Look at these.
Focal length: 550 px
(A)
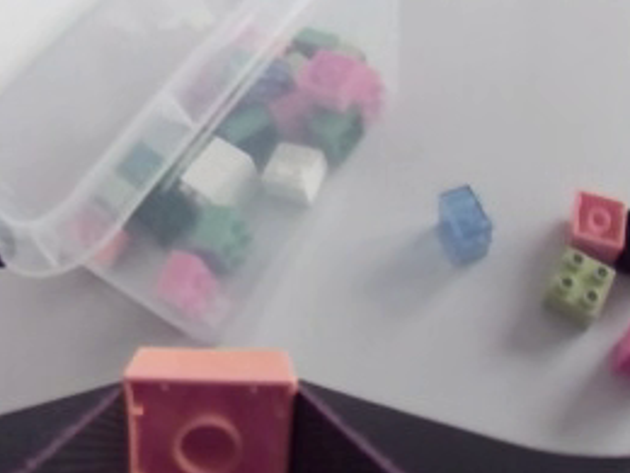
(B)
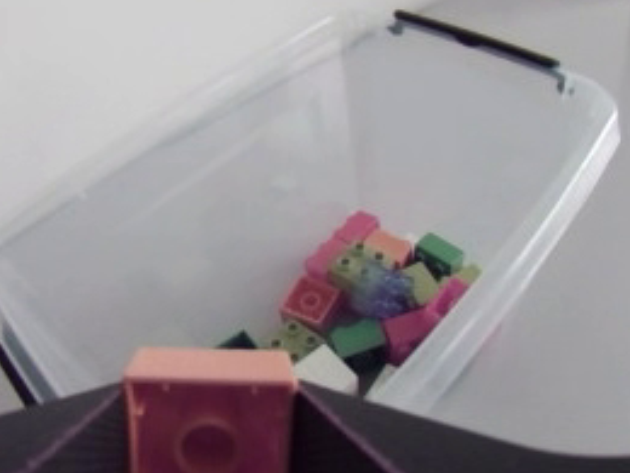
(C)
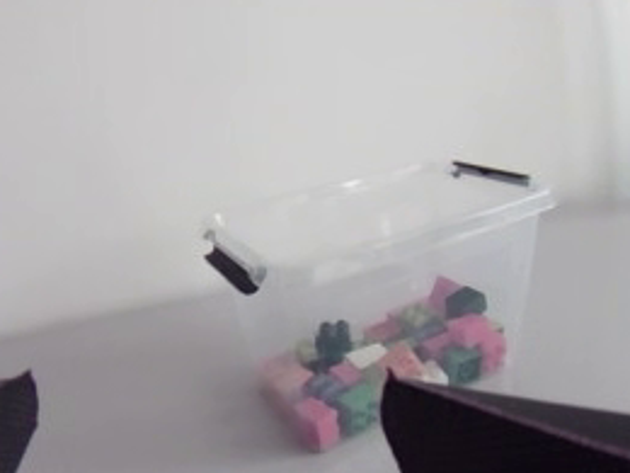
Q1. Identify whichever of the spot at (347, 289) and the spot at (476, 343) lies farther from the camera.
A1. spot at (476, 343)

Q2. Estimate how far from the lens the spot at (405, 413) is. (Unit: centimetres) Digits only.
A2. 9.9

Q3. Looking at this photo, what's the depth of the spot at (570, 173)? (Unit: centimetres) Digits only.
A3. 100.5

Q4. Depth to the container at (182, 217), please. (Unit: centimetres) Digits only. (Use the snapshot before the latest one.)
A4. 29.4

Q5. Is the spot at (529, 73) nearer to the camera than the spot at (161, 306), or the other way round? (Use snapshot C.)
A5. spot at (161, 306)

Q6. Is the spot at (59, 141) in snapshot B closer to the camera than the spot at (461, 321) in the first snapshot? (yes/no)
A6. No

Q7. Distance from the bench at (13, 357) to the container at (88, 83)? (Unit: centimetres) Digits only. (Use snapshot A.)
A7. 19.9

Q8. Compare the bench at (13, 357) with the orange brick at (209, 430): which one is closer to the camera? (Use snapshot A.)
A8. orange brick

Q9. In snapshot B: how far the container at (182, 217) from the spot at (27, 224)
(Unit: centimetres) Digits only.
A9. 9.0

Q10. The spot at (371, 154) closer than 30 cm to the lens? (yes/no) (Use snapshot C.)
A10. No

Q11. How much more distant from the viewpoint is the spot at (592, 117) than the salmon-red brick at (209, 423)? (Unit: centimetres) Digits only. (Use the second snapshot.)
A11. 15.6

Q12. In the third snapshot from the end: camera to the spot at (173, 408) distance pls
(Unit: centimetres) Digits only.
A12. 9.1

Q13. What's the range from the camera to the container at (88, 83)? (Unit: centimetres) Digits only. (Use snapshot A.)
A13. 32.6

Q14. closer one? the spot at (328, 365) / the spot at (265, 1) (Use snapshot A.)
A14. spot at (265, 1)

